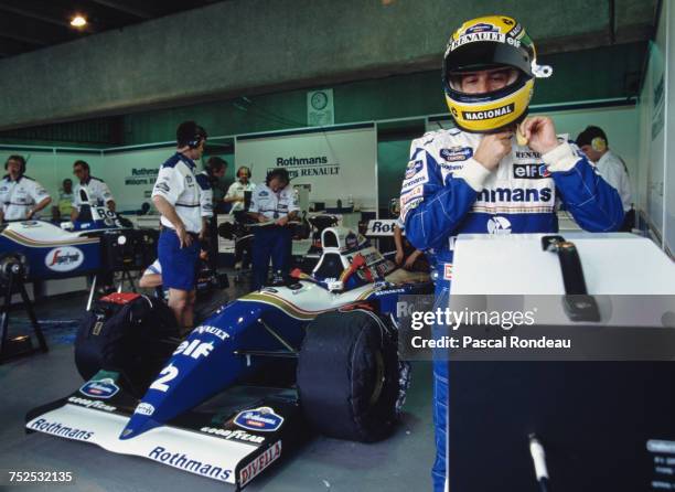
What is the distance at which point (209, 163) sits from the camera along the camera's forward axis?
6.41 m

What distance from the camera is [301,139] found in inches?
402

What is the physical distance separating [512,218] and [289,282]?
1.98 metres

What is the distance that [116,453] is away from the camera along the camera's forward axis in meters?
2.45

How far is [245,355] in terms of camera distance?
2.66 m

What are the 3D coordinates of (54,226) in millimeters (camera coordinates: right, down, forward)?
(-2811, -192, 5355)

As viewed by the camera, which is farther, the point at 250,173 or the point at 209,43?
the point at 250,173

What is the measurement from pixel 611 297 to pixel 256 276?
218 inches

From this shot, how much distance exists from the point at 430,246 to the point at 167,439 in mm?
1478

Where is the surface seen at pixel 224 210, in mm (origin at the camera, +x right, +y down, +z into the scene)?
(-2053, -651, 9789)

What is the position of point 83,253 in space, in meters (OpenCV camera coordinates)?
(-2.53, 0.07, 5.36)

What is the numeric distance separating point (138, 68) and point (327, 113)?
6329 millimetres

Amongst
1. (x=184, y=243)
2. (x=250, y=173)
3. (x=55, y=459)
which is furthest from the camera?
(x=250, y=173)

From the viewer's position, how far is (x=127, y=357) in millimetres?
2918

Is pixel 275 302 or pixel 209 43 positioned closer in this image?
pixel 275 302

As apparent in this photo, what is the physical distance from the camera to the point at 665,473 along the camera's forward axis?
599 millimetres

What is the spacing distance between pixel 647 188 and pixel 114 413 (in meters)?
4.91

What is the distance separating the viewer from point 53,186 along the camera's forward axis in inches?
513

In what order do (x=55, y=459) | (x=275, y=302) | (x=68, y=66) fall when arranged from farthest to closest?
(x=68, y=66) → (x=275, y=302) → (x=55, y=459)

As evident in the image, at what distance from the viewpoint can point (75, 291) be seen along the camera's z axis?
692 centimetres

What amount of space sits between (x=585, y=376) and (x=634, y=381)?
0.16 feet

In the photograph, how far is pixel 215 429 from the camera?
224 cm

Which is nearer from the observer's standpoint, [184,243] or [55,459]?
[55,459]
